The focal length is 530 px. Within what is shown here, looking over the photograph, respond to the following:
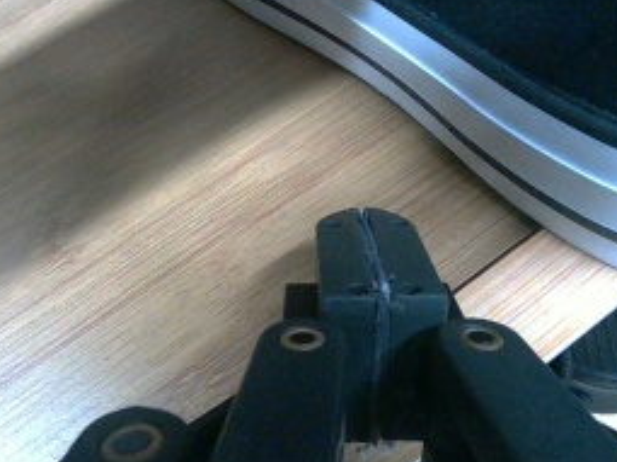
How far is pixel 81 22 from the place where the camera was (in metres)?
0.174

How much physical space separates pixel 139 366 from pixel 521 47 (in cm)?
10.5

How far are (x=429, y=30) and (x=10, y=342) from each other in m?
0.120

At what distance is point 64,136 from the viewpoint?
0.502 ft

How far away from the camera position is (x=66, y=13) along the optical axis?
7.02 inches

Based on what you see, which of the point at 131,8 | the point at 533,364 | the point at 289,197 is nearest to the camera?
the point at 533,364

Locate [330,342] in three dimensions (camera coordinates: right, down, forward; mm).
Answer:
(3, 15, 72)

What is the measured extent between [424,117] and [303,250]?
44 millimetres

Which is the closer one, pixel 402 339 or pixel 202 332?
pixel 402 339

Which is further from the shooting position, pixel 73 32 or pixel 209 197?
pixel 73 32

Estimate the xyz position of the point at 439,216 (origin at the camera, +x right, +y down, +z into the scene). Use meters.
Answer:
(0.029, -0.003, 0.118)

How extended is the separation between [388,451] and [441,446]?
13mm

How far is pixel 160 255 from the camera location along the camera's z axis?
129 millimetres

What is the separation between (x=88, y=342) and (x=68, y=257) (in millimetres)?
24

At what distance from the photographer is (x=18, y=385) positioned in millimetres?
119

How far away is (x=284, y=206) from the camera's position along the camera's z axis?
128 mm

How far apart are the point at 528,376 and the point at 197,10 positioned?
148 mm

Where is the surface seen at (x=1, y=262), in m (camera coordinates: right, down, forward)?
(-0.080, 0.008, 0.137)

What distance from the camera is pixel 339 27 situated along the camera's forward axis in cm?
13.2

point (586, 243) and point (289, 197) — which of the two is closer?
point (586, 243)

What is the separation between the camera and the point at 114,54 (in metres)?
0.164

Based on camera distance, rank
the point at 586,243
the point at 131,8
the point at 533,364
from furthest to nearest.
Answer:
1. the point at 131,8
2. the point at 586,243
3. the point at 533,364

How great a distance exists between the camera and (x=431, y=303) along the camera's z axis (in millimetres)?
78
